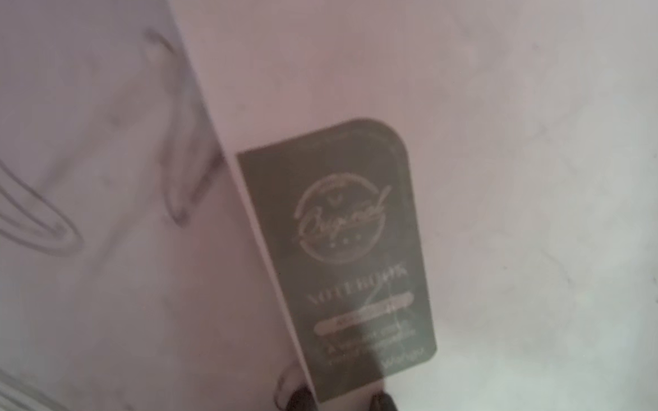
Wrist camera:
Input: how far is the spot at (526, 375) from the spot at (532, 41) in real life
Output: 0.080 m
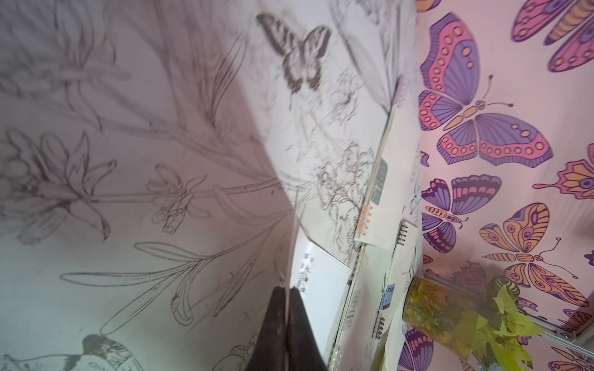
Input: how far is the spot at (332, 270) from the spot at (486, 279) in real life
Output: 0.757 m
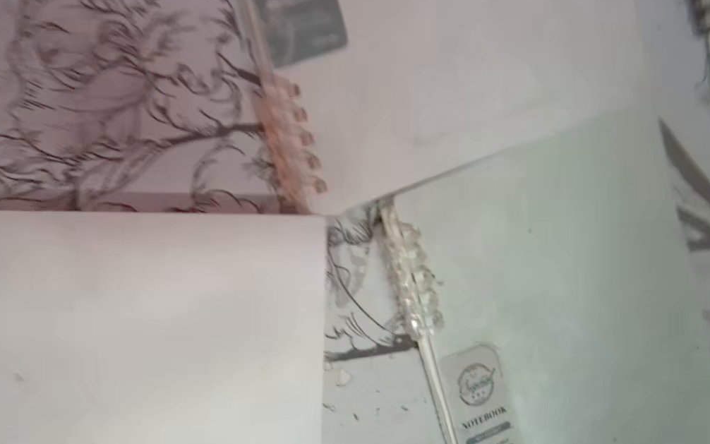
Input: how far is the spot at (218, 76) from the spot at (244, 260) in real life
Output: 0.072 m
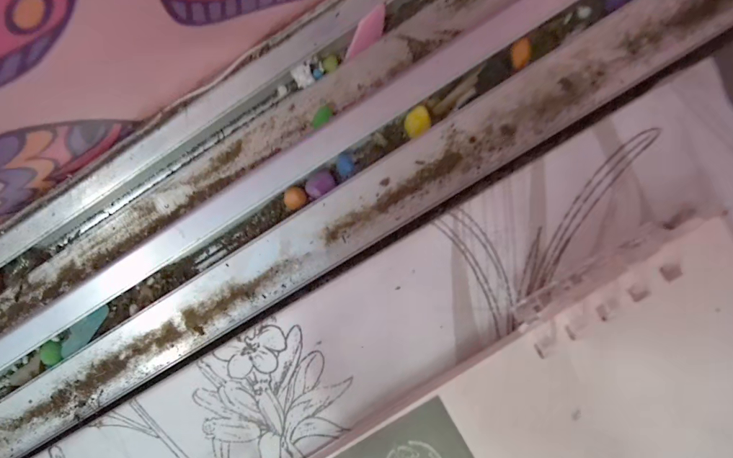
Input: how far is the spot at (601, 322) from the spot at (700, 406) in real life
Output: 0.038 m
